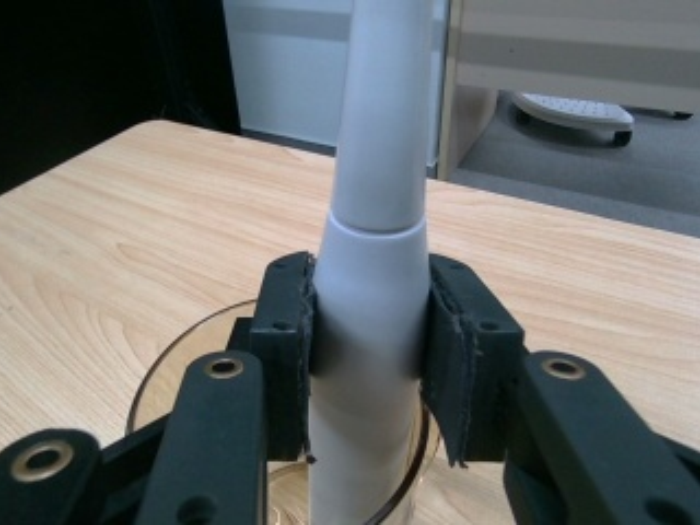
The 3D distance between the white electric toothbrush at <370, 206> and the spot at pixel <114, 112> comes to 1.418 m.
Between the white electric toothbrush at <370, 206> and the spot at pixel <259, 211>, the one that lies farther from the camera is the spot at pixel <259, 211>.
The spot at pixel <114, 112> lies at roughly 1.273 m from the camera.
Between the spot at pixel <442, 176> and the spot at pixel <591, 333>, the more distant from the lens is the spot at pixel <442, 176>.
